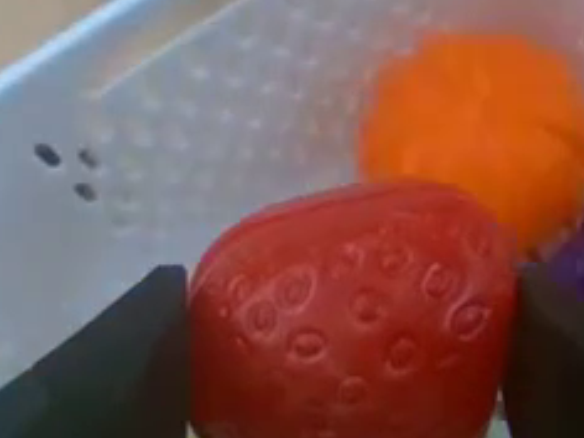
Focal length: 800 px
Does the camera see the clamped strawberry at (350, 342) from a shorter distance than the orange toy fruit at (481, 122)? yes
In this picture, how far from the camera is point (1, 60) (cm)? 23.8
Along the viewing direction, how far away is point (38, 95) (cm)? 13.7
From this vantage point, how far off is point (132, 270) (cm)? 19.9
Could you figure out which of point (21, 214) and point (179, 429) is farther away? point (21, 214)
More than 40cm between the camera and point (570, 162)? no
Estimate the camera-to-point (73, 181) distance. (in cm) 16.0
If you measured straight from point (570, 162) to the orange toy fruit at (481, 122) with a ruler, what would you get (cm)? 1.9
